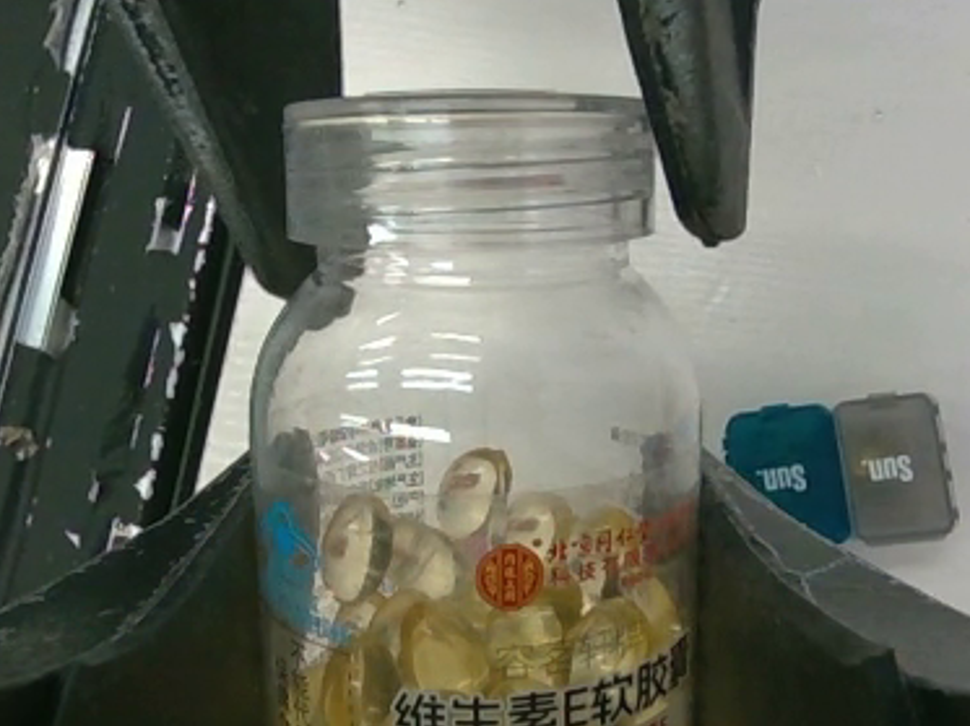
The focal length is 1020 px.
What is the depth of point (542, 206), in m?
0.095
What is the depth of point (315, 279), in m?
0.107
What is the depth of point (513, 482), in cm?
9.4
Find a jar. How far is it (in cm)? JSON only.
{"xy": [477, 420], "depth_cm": 9.4}
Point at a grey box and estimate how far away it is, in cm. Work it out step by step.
Location: (898, 477)
Opposite edges: (884, 396), (908, 540)
Size in the image = sqrt((908 - 884)^2 + (540 - 396)^2) = 146 px
Actual size: about 3.9 cm
Depth = focal length * actual size / size in the image = 1020 * 3.9 / 146 = 27.2 cm
